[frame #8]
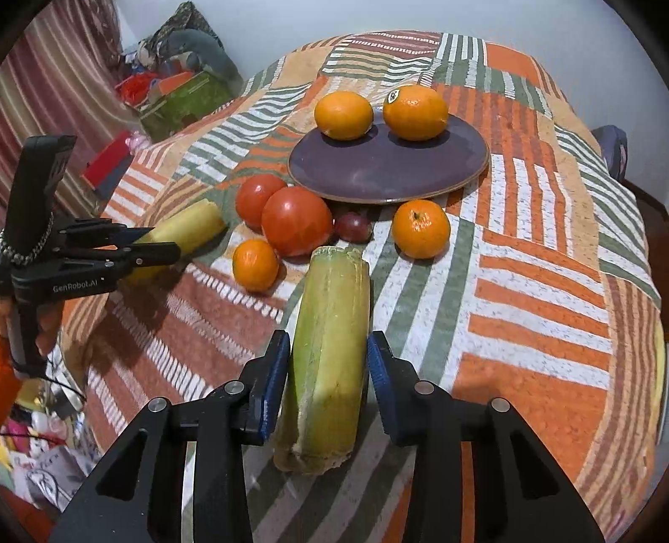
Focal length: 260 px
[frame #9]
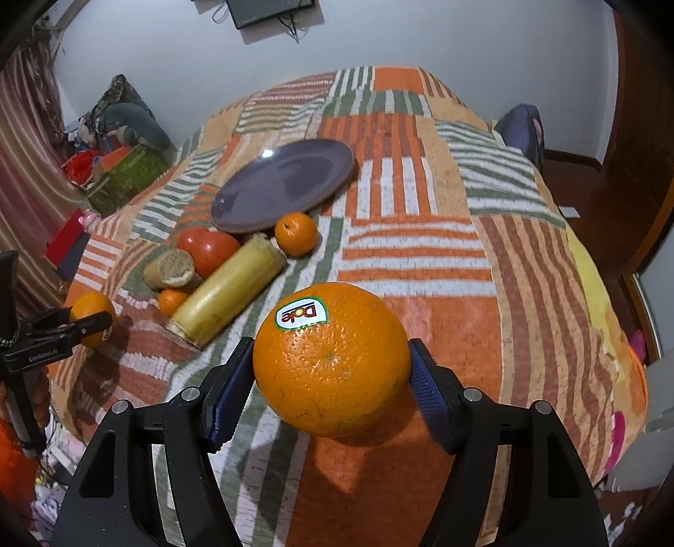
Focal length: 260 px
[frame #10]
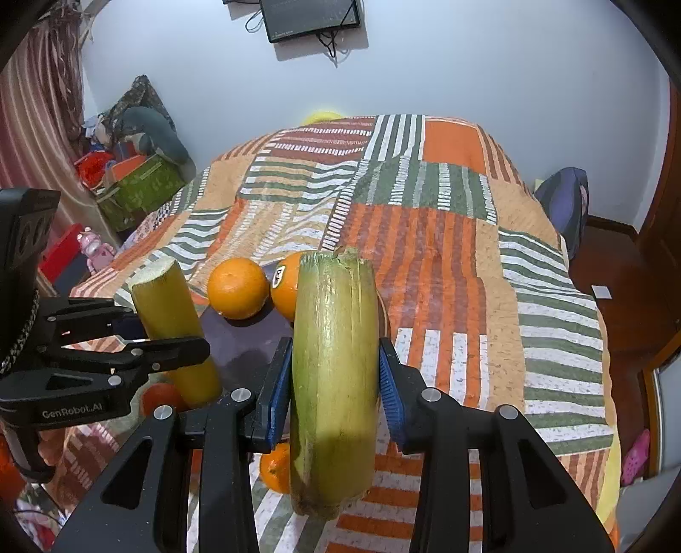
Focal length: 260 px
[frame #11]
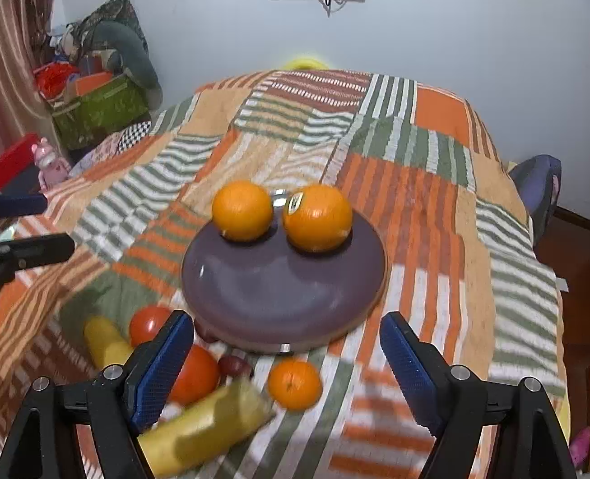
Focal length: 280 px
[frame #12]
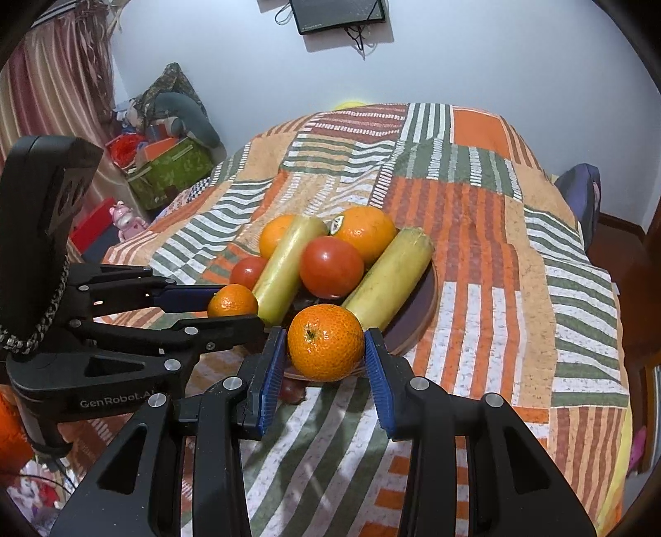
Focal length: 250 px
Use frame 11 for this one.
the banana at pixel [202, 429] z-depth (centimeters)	13.7
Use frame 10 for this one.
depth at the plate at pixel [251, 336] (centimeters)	24.3
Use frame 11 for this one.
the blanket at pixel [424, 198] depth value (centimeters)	33.8
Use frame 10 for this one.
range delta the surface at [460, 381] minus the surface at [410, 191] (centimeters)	-16.5
